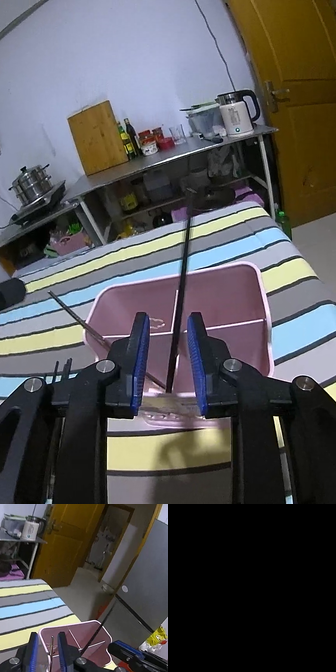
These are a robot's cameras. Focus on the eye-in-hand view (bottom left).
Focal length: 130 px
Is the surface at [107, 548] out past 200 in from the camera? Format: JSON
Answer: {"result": false}
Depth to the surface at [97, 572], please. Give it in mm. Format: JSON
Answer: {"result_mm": 3897}
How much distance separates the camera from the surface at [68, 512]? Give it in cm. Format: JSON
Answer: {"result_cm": 134.0}
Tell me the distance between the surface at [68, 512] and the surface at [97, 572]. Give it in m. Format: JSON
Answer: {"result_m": 2.649}
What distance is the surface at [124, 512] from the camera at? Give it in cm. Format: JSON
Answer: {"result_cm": 278.5}
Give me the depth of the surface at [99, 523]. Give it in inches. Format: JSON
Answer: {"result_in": 123.5}
